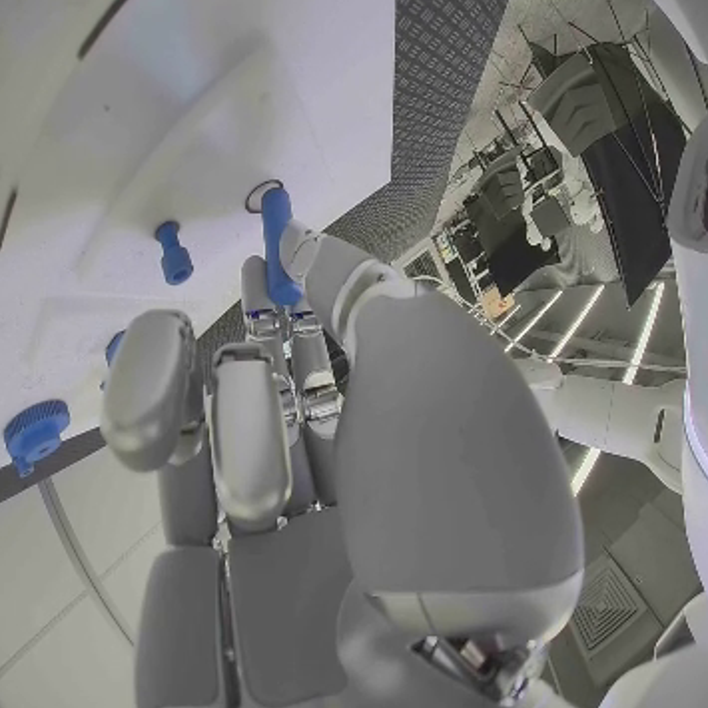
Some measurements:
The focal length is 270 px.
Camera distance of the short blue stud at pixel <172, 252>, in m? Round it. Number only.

0.09

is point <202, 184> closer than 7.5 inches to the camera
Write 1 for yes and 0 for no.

1

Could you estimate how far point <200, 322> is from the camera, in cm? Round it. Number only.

21

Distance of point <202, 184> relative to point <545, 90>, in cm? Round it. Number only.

182

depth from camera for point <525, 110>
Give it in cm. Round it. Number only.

173

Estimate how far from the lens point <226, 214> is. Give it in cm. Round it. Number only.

12

